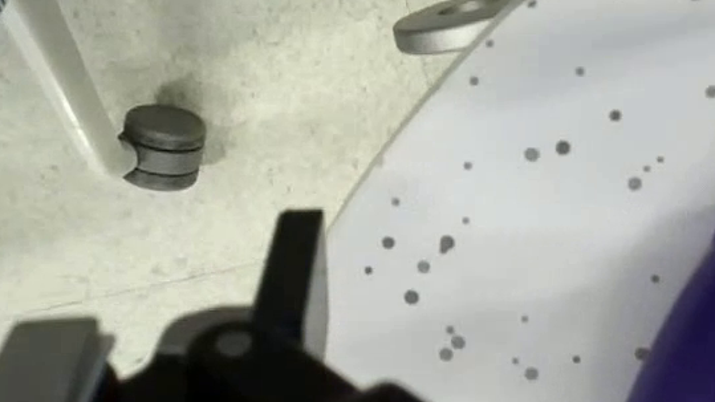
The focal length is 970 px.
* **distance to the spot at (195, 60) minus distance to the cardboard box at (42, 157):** cardboard box not visible
* **the spot at (442, 239) distance from viewpoint:** 21.4 centimetres
* **the spot at (553, 110) distance from viewpoint:** 20.0 centimetres
